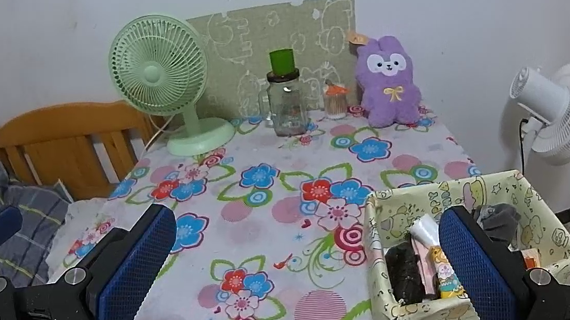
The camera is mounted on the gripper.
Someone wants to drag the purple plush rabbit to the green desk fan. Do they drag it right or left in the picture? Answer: left
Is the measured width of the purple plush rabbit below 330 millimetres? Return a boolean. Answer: true
